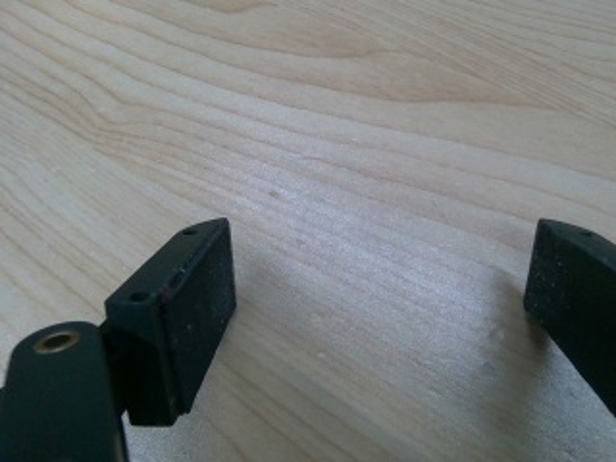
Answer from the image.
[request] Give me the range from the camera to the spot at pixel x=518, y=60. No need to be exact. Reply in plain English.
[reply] 14 cm, roughly.
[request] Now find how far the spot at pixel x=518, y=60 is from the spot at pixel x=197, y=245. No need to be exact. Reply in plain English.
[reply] I'd say 13 cm.
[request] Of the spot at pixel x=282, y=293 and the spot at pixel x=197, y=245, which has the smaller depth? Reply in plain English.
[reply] The nearer one is the spot at pixel x=197, y=245.
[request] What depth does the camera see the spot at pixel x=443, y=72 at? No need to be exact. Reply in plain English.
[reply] 14 cm.
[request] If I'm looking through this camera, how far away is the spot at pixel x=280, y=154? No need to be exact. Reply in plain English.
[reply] Estimated at 13 cm.
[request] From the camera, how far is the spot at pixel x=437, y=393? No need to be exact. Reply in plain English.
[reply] 9 cm from the camera.
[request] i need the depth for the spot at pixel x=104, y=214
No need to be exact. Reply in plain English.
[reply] Roughly 12 cm from the viewpoint.
